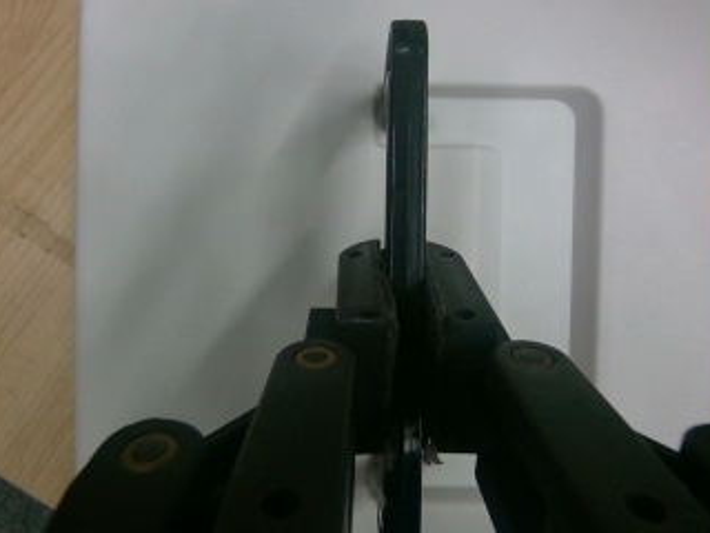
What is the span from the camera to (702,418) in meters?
0.165

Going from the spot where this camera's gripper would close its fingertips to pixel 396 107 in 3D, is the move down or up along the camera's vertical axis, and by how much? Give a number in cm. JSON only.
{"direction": "up", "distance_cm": 3.7}

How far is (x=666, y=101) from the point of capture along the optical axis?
0.164 meters

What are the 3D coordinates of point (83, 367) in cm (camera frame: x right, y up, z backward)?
(-9.5, -3.5, -16.7)

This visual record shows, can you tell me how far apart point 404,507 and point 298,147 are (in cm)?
11.9

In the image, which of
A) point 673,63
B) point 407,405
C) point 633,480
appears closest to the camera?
point 633,480

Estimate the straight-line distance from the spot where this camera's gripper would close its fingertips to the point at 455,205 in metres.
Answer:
0.064

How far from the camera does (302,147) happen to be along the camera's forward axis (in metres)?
0.165

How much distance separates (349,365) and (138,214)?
0.124 metres

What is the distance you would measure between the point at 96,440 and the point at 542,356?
0.159m

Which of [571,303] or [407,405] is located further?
[571,303]

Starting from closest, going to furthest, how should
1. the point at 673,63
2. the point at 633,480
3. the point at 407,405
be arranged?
the point at 633,480 < the point at 407,405 < the point at 673,63

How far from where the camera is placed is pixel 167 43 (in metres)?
0.165

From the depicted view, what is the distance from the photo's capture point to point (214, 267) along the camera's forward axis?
0.545 ft

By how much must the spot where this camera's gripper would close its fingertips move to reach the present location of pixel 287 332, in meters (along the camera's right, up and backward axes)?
(-0.032, -0.015, -0.053)

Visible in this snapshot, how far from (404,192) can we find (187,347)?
110 millimetres

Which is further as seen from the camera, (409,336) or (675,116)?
(675,116)

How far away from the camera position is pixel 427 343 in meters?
0.085

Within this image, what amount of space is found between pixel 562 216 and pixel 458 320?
0.345 ft

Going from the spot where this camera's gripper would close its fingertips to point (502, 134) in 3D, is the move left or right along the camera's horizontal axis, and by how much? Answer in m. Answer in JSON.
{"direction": "right", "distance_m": 0.042}

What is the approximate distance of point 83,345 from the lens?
6.58 inches

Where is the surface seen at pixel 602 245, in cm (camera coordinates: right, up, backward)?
(8.4, 0.7, -16.5)

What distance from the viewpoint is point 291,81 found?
0.165 meters

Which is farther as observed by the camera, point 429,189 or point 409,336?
point 429,189

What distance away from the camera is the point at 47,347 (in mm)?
167

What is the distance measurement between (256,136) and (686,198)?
5.85 inches

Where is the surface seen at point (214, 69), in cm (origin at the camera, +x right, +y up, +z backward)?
(-4.9, 6.8, -16.5)
